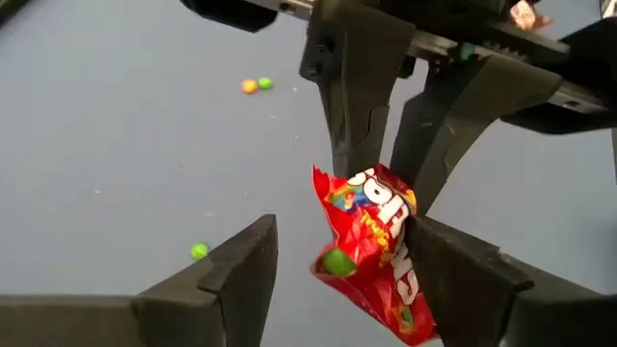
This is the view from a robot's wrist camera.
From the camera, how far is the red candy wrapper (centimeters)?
Approximately 9.3 cm.
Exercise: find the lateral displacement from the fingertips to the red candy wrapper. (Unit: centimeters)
0.5 cm right.
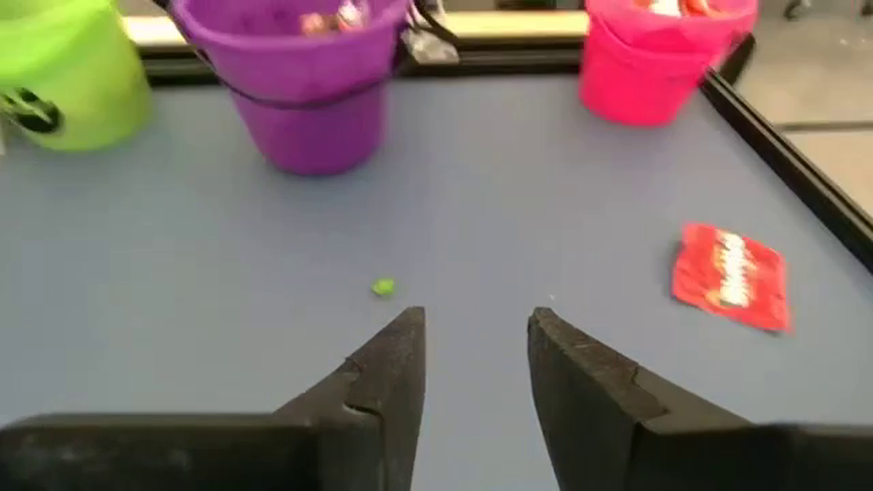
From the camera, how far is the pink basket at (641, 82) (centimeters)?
Approximately 42.1 cm.
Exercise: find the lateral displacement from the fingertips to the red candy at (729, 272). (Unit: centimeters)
20.2 cm right.
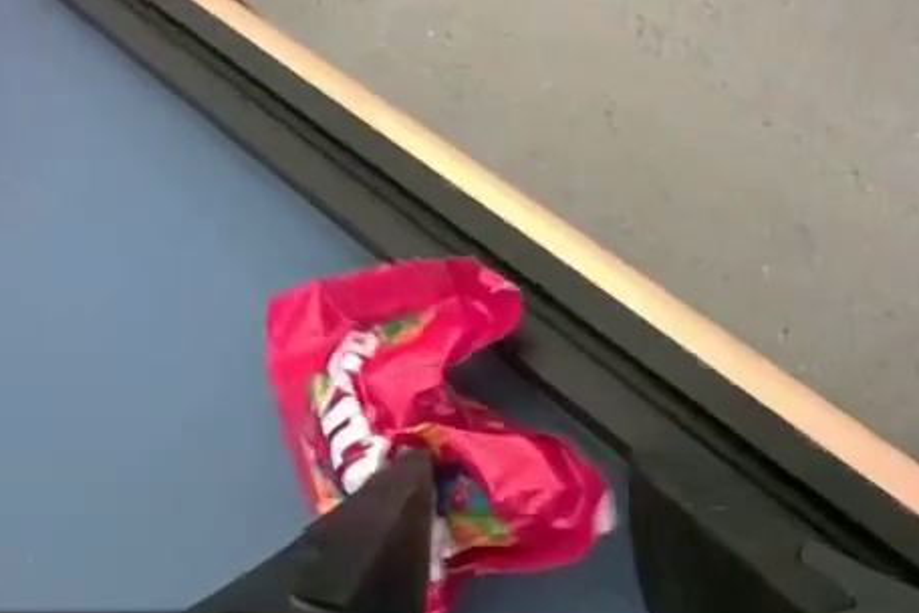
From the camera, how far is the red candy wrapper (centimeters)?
Approximately 11.2 cm.
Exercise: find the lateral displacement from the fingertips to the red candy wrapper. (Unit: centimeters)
2.8 cm left.
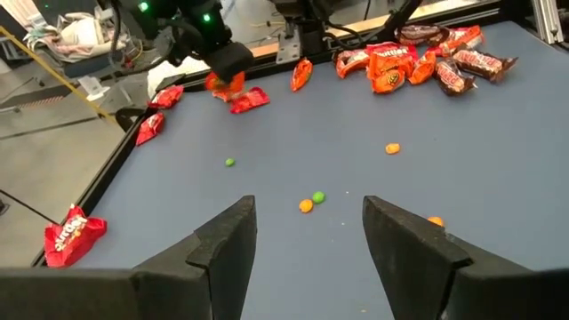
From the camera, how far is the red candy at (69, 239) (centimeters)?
Approximately 36.9 cm.
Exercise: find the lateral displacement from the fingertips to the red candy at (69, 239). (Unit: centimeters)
29.2 cm left.
